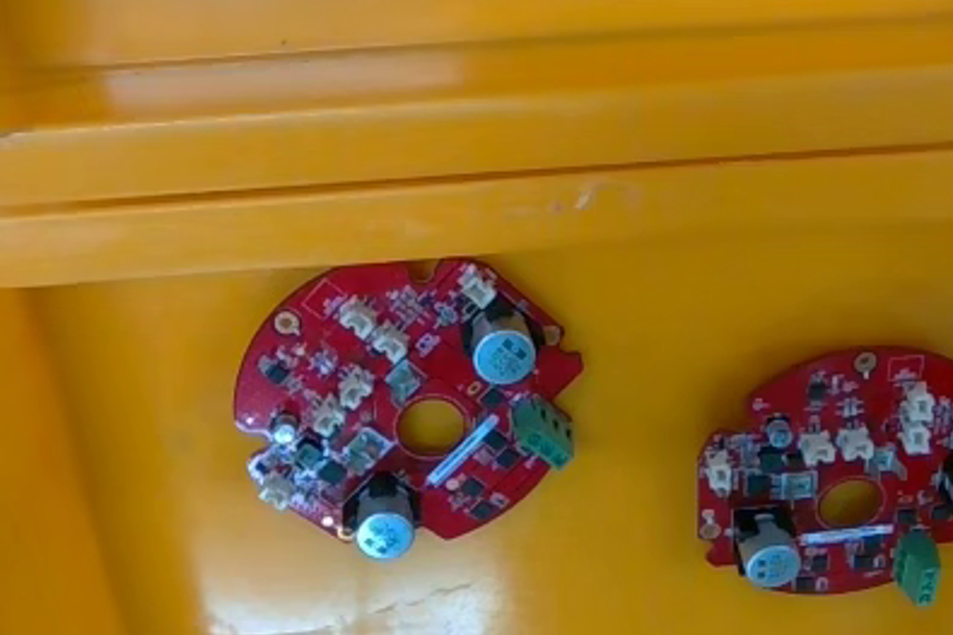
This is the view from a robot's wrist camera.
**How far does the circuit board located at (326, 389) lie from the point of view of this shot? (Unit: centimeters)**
25.7 cm

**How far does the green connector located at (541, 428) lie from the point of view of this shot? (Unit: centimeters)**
26.1 cm

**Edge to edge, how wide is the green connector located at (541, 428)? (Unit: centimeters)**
1.9 cm

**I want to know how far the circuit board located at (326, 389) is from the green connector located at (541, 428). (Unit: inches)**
2.3 in

